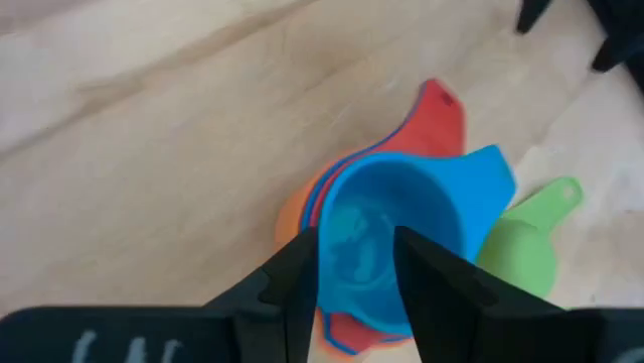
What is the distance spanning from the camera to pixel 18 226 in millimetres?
129

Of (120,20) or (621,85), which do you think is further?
(621,85)

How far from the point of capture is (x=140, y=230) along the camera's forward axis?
0.147m

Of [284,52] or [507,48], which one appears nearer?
[284,52]

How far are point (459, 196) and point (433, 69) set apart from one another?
13.5 cm

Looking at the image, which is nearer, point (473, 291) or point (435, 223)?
point (473, 291)

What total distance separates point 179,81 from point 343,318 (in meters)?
0.138

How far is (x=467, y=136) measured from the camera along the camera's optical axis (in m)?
0.245

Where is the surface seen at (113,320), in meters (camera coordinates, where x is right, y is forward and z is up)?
(-0.023, 0.035, -0.015)

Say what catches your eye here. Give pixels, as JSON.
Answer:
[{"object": "blue cup", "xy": [371, 242]}]

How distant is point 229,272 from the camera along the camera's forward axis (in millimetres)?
159

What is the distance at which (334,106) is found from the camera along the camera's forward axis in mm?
201

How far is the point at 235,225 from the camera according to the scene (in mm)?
164

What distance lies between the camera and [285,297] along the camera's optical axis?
0.200 ft

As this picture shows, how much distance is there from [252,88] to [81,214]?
0.102 metres

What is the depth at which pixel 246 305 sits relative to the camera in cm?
5.8

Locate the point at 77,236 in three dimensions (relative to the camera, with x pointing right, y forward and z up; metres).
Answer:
(-0.104, 0.137, -0.023)

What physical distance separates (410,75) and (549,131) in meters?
0.156
